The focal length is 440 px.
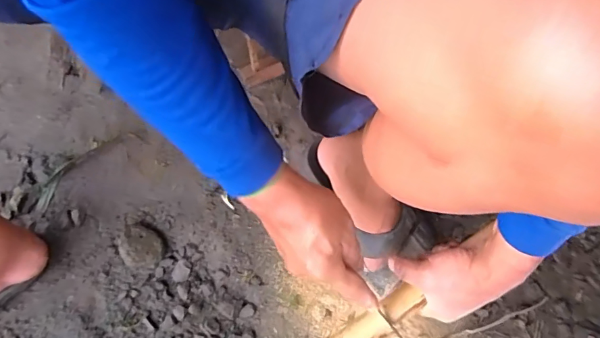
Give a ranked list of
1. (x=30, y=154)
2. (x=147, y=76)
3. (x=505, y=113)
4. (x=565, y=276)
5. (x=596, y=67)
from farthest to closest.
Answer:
(x=30, y=154) → (x=565, y=276) → (x=147, y=76) → (x=505, y=113) → (x=596, y=67)

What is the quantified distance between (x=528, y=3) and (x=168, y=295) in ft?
1.920

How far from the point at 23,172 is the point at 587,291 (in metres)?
0.838

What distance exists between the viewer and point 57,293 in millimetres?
613

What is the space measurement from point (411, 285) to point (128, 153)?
0.451 meters

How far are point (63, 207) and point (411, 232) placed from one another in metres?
0.490

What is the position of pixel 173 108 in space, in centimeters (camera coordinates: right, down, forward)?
(-9.2, -4.4, 33.1)

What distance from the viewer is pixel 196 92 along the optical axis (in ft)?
1.067

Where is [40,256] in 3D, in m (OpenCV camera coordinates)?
(-0.336, 0.114, 0.588)

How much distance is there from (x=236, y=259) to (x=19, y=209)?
317mm

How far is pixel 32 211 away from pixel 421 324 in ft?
1.871

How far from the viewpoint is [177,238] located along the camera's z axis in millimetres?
639

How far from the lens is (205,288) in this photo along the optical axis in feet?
2.033

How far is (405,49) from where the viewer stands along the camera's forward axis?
0.210m

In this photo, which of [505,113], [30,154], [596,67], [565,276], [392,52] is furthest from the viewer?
[30,154]

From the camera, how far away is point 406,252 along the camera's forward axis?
56.9 cm

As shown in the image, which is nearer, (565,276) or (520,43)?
(520,43)

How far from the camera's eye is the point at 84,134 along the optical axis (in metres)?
0.687

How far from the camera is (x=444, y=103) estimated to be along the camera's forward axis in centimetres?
19.3

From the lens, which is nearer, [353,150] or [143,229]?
[353,150]

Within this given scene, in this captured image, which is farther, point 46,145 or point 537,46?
point 46,145

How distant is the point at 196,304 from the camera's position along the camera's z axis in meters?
0.613

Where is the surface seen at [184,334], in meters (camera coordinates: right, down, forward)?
(-0.156, 0.225, 0.600)
